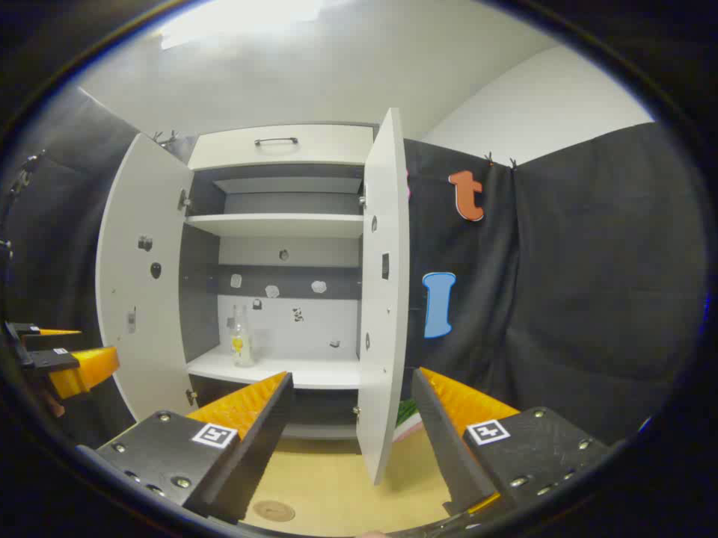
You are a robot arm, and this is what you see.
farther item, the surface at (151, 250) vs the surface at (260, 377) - The surface at (260, 377)
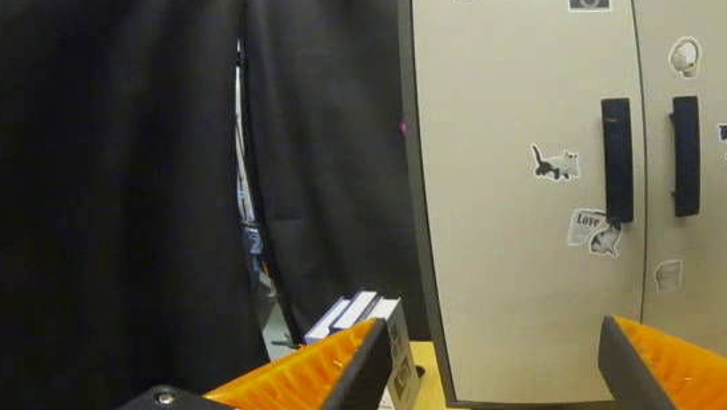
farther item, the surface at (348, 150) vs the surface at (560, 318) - The surface at (348, 150)
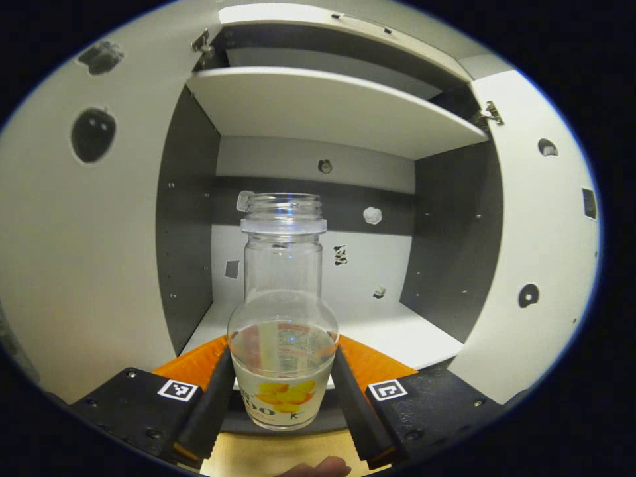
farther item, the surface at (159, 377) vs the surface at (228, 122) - The surface at (228, 122)
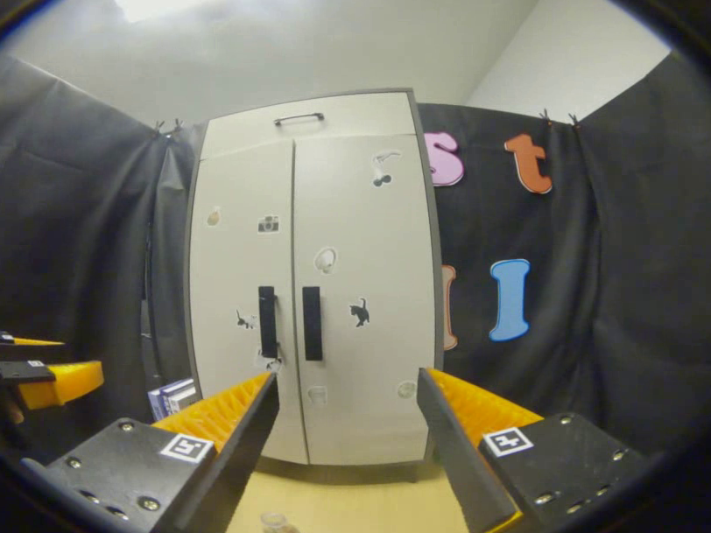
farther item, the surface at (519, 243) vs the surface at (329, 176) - The surface at (519, 243)
